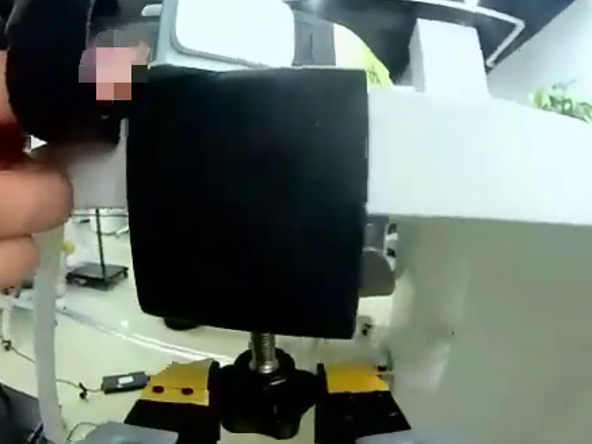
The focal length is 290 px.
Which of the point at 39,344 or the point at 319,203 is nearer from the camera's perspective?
the point at 319,203

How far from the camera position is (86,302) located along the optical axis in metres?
1.409

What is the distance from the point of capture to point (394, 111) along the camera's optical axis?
0.049 metres

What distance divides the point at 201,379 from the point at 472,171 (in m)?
0.098

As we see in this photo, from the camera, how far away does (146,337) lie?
117.4 centimetres

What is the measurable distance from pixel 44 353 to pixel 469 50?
3.891 meters

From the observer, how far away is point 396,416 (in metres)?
0.064

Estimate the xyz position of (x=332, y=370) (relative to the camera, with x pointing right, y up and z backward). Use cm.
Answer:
(1.4, -5.3, -9.2)

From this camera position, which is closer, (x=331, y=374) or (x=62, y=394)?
(x=331, y=374)

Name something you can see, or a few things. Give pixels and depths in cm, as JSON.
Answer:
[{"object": "threaded screw", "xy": [264, 348], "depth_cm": 9.3}, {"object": "black round clamp knob", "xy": [264, 394], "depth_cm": 8.8}, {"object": "black block fixture", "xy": [243, 203], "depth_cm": 5.4}]

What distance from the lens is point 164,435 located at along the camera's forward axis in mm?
52

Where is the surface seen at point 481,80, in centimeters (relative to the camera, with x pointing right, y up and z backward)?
(207.2, 153.7, -237.5)

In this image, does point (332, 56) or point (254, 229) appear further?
point (332, 56)

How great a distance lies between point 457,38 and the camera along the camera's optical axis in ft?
7.691

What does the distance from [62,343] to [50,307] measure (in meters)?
0.866

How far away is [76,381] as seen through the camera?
73.3 cm

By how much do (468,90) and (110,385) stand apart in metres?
3.632

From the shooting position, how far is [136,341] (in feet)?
3.673
